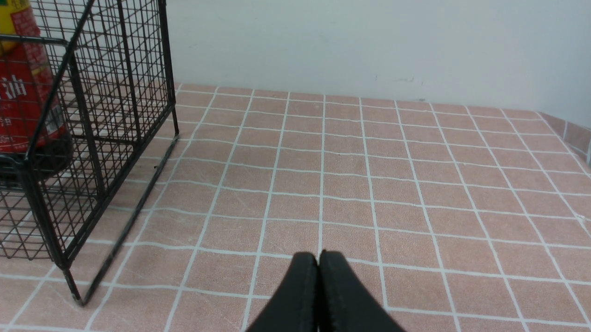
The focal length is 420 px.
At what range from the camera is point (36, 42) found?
0.262 metres

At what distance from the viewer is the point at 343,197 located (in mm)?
412

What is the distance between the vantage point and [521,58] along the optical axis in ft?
1.810

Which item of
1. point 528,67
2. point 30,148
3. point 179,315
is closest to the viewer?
point 30,148

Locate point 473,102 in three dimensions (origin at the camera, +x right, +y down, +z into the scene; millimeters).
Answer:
(252, -89, 595)

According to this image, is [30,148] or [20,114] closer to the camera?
[30,148]

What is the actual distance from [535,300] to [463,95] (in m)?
0.339

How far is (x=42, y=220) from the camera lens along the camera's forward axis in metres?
0.251

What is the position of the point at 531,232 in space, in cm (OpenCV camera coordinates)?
(21.8, 6.2, 38.6)

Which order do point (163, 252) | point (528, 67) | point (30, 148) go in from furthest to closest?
point (528, 67) → point (163, 252) → point (30, 148)

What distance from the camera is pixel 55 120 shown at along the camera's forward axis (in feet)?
1.042

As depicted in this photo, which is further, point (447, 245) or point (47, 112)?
point (447, 245)

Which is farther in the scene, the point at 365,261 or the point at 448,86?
the point at 448,86

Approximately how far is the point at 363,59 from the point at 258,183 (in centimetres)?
25.2

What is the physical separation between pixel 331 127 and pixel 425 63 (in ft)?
0.534

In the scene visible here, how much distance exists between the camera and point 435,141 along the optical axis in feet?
1.677

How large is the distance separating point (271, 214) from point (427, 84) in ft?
1.067

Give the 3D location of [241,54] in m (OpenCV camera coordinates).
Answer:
(-0.073, -0.151, 0.575)

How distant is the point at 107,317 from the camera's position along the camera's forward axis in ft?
0.944

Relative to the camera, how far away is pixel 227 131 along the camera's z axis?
1.645 ft

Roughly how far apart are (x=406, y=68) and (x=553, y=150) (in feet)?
0.685

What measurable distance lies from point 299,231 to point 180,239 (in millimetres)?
101

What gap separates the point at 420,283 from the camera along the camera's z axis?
32.9cm
